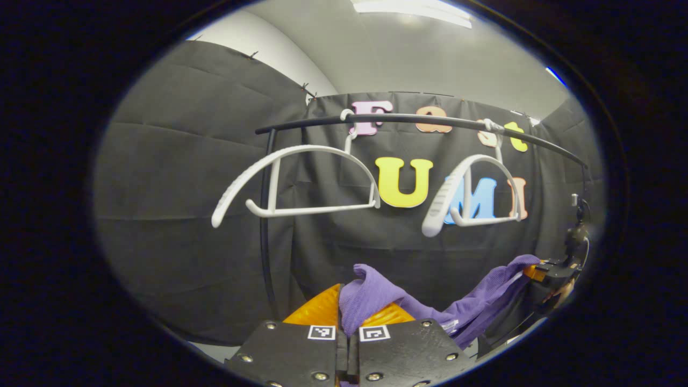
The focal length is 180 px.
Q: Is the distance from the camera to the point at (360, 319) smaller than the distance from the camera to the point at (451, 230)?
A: Yes
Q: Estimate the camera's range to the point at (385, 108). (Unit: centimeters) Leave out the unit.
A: 100.2
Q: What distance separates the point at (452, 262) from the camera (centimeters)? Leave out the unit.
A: 76.5
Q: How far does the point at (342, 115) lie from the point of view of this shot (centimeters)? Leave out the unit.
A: 25.7
